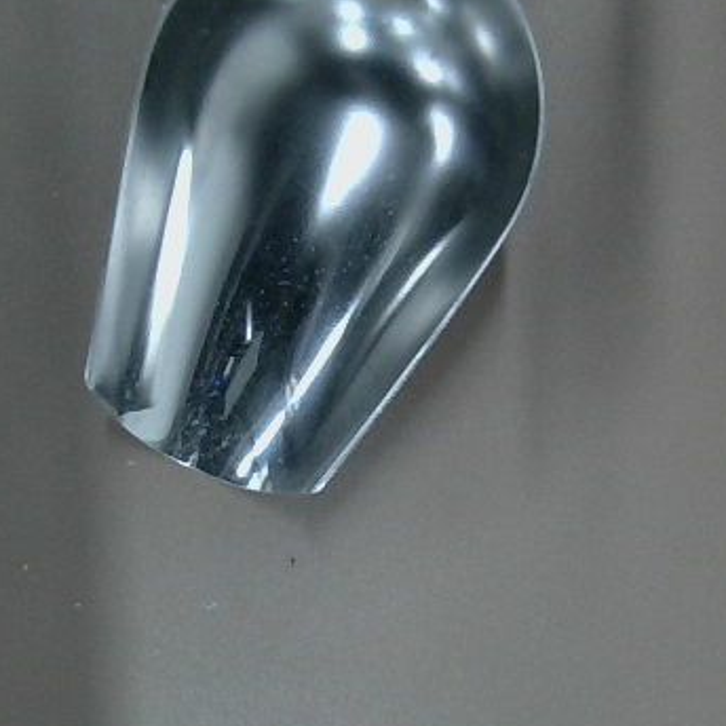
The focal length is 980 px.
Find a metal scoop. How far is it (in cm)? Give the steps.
Pixel: (336, 144)
Edge pixels: (120, 187), (489, 257)
Size in pixels = √((489 - 120)² + (257 - 187)²) = 376 px
True size ≈ 9.6 cm
Depth = focal length × true size / size in pixels = 980 × 9.6 / 376 = 25.0 cm
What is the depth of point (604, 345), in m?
0.282
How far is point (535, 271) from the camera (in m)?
0.279
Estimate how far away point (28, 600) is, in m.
0.287
